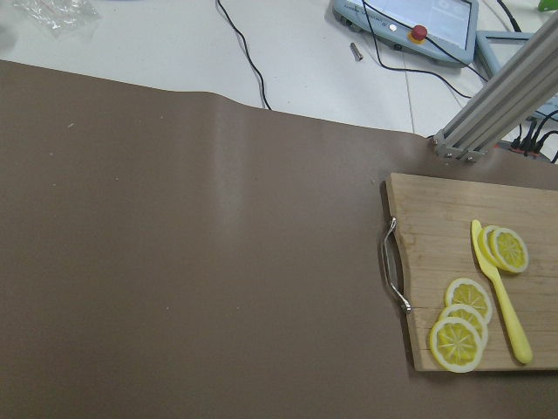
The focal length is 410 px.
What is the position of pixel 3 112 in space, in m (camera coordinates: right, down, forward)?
(-0.309, -0.111, 0.451)

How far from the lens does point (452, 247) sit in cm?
49.4

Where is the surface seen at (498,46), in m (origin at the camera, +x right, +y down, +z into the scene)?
(0.459, -0.346, 0.848)

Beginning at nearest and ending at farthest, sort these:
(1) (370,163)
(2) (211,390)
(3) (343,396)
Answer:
(2) (211,390)
(3) (343,396)
(1) (370,163)

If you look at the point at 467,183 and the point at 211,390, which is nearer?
the point at 211,390

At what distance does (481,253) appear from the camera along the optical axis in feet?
1.617

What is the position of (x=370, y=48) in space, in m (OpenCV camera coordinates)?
(0.179, -0.320, 0.795)

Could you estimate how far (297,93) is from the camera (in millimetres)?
694

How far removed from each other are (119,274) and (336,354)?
9.35 inches

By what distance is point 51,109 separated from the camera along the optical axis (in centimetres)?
46.6

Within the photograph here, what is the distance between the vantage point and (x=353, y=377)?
1.368 ft

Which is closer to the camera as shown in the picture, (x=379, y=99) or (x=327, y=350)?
(x=327, y=350)

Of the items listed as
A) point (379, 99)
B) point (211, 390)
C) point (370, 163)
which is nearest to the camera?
point (211, 390)

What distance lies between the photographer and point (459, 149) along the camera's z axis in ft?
1.816

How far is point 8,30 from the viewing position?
1.995ft

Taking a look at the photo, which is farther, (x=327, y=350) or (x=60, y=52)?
(x=60, y=52)

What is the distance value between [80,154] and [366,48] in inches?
22.78

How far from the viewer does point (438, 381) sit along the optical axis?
43.6 centimetres

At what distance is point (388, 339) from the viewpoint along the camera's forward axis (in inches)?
17.43

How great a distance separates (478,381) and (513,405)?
0.153ft

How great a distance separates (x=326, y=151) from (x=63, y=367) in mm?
377

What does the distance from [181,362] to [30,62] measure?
0.497m

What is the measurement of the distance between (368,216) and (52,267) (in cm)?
35.3
